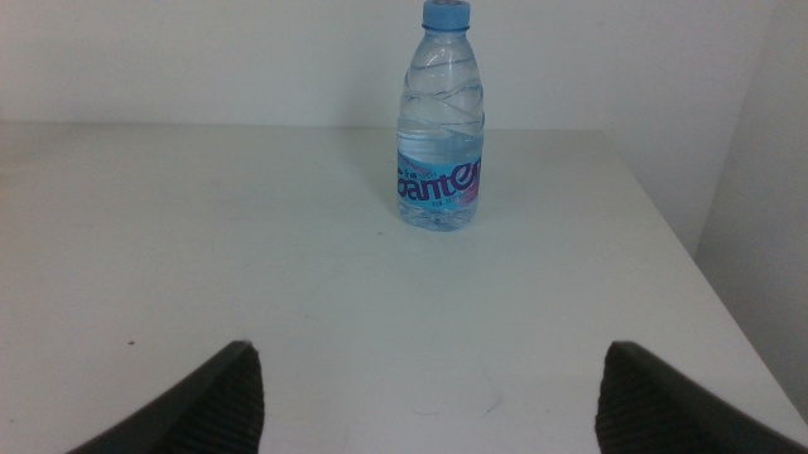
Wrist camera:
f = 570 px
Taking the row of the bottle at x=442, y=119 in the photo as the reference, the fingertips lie below it.
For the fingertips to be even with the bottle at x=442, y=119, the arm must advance 30.9 cm.
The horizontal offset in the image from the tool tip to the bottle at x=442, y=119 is 1.9 cm to the right.
